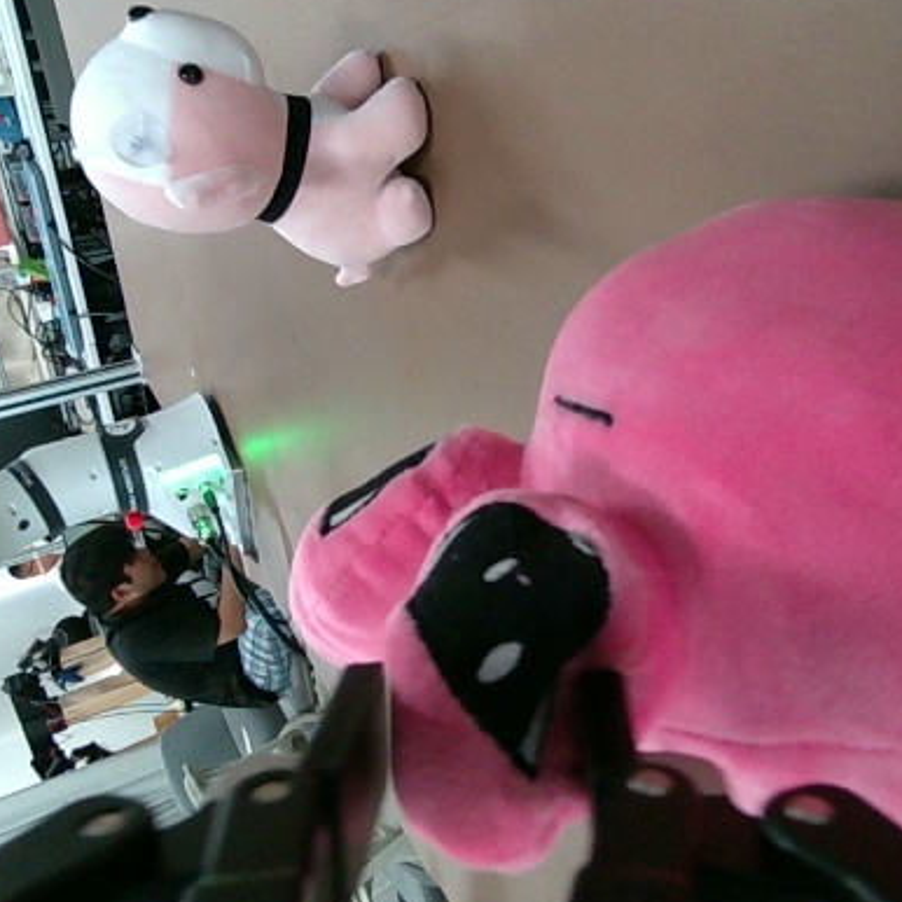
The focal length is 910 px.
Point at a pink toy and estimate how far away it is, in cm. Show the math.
Pixel: (185, 136)
Edge pixels: (77, 82), (423, 190)
Size in pixels = sqrt((423 - 77)^2 + (190 - 82)^2) = 362 px
Real size ≈ 18.1 cm
Depth = focal length * real size / size in pixels = 910 * 18.1 / 362 = 45.5 cm
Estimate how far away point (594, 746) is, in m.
0.130
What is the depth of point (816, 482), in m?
0.167
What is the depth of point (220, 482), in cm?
119.2
